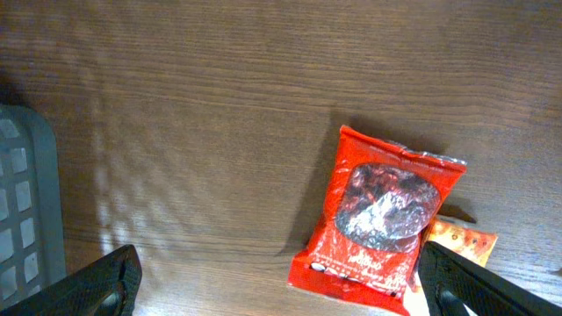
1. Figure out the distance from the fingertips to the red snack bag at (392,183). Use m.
0.180 meters
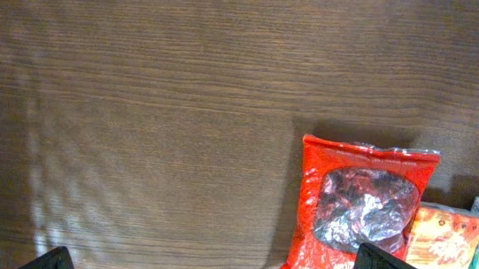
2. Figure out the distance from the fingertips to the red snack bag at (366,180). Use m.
0.195 meters
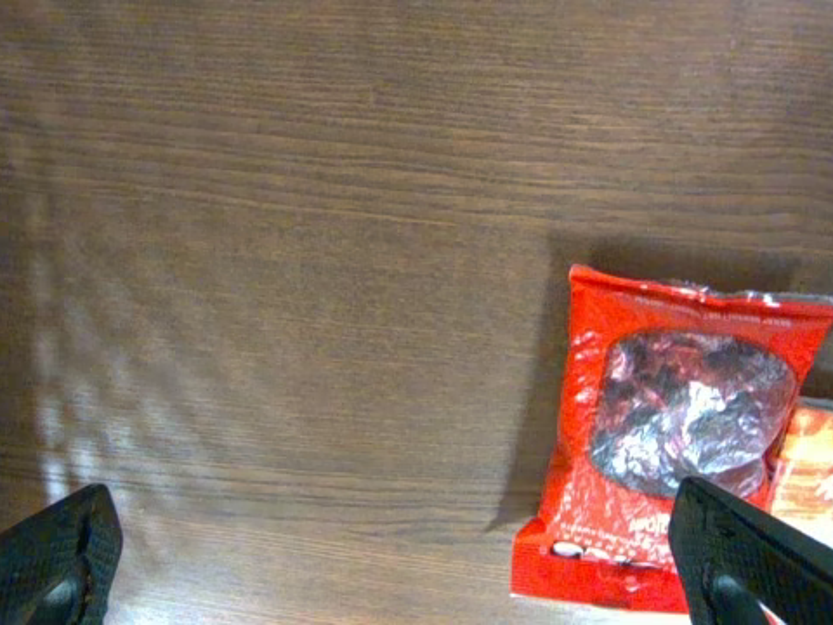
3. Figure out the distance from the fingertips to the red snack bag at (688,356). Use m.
0.194 meters
